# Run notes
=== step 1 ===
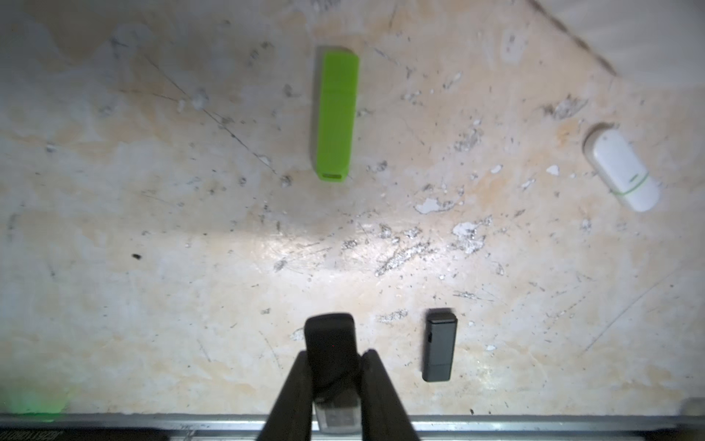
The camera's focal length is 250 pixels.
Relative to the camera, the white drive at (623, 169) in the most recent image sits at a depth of fourteen centimetres.
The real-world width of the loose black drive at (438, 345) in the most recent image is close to two centimetres.
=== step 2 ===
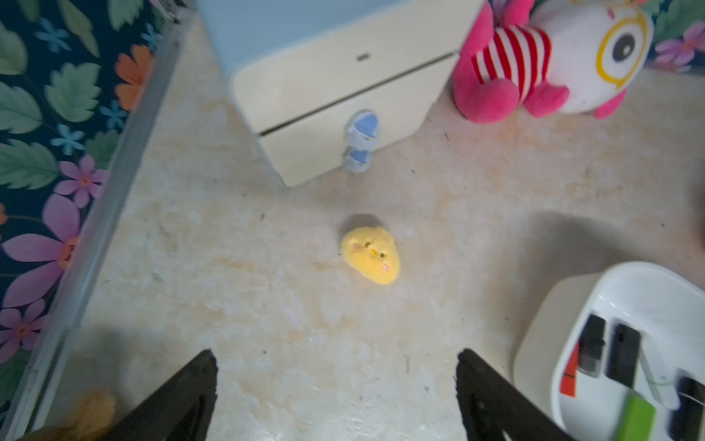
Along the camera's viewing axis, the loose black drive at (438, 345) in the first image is seventeen centimetres out.
